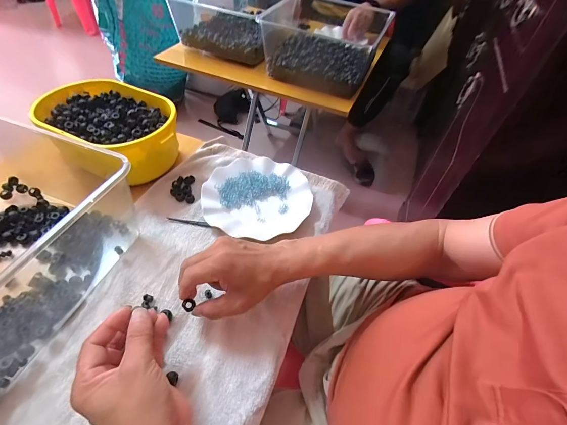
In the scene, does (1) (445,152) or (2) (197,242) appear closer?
(2) (197,242)

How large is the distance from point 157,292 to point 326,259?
23.4cm

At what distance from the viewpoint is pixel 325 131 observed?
1499 millimetres

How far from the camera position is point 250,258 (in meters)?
0.342

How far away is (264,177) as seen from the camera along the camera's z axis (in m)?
0.545

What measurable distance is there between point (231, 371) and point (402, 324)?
20.2cm

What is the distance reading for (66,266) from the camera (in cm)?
41.3

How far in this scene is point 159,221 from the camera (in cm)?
47.7

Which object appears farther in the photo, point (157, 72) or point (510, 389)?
point (157, 72)

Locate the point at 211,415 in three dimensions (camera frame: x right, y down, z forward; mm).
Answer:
(-77, 218, 316)

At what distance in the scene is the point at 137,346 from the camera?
0.266 m

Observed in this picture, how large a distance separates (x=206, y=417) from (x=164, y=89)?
1.545 meters

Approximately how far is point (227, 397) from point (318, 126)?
1.348 meters

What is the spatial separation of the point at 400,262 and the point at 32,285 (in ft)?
1.606

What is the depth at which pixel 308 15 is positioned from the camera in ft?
3.788

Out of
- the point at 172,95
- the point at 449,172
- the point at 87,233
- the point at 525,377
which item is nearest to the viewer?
the point at 525,377

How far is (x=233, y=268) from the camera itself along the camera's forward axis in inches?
12.78

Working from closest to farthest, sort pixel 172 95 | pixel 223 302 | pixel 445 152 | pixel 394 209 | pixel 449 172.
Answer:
pixel 223 302 → pixel 449 172 → pixel 445 152 → pixel 394 209 → pixel 172 95

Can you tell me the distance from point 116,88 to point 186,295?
44.1 centimetres

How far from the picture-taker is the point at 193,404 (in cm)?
32.2

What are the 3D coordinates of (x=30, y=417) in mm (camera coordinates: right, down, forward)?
(-265, 214, 309)

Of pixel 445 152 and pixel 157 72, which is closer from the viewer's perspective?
pixel 445 152

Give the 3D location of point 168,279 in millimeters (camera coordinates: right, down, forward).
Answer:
(-163, 95, 417)
